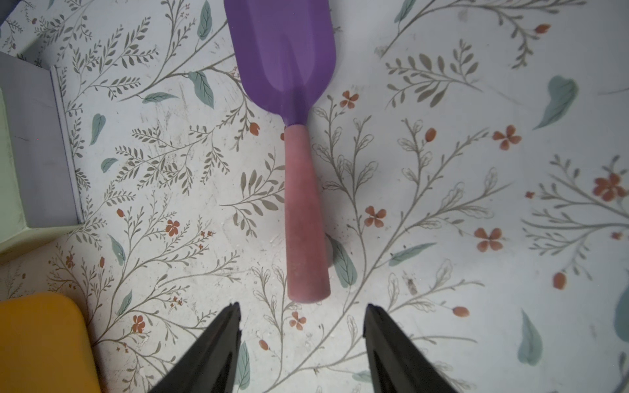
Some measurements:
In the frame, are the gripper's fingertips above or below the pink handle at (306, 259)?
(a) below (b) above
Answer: a
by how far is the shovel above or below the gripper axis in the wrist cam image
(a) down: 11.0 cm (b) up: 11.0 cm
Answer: b
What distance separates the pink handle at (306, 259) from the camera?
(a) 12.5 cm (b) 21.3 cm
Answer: a
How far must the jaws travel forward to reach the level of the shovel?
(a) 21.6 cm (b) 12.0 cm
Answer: b
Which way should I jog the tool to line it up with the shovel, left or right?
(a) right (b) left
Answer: b
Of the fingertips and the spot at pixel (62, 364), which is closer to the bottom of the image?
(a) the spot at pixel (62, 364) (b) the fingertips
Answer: a
